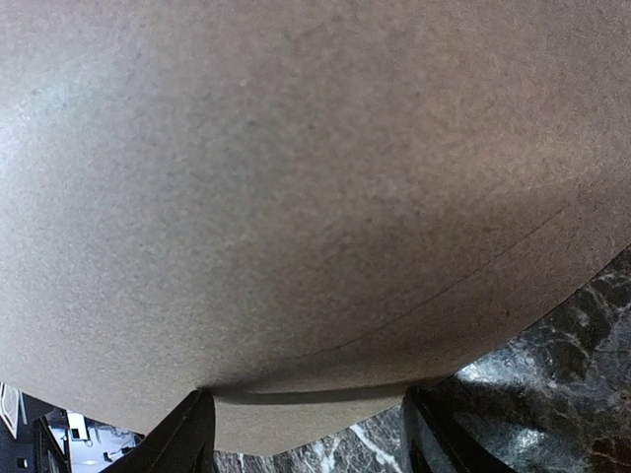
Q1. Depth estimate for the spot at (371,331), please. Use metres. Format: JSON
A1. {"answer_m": 0.065}

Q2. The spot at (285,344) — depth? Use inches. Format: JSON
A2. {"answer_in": 2.7}

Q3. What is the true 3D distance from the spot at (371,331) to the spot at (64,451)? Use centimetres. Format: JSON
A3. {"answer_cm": 408.7}

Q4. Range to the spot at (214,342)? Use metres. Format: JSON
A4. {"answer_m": 0.068}

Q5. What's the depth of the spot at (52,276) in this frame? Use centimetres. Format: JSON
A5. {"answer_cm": 5.4}

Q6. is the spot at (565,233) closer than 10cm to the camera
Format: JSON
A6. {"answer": true}

